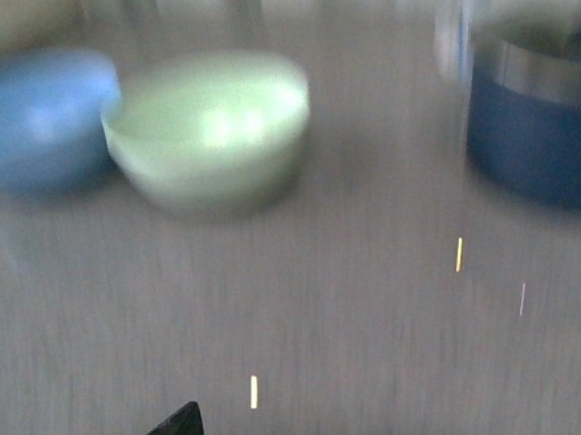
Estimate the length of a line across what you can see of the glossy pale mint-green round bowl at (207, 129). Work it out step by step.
Physical size ≈ 12.1 cm
Opposite edges: (106, 138), (306, 128)
Size in pixels = √((306 - 106)² + (138 - 128)²) = 200 px
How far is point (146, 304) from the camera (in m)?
0.294
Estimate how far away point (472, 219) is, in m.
0.339
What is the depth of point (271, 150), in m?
0.324
